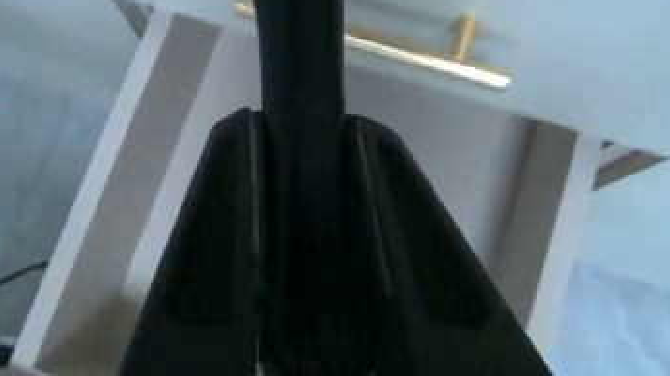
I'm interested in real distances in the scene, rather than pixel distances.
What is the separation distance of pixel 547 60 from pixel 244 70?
1.105ft

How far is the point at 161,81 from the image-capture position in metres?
0.514

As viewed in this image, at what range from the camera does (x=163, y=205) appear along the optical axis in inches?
23.80

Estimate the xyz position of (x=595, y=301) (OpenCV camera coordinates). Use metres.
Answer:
(0.374, 0.164, 0.979)

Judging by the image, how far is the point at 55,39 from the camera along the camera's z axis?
0.607m

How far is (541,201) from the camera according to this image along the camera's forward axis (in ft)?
1.683

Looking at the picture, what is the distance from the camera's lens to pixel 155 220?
601mm

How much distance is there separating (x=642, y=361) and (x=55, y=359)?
0.826 meters

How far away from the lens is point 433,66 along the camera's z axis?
34.9 cm

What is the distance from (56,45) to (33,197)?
44.5cm

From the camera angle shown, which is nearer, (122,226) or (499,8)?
(499,8)

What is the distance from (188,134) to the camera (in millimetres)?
617

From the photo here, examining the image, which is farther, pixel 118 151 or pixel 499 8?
pixel 118 151

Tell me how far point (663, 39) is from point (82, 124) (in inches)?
34.68

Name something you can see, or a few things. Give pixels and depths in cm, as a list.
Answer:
- open drawer [114,209]: 50.3 cm

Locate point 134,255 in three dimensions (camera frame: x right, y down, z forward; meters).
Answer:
(-0.195, 0.066, 0.594)

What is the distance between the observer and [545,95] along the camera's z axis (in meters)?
0.418
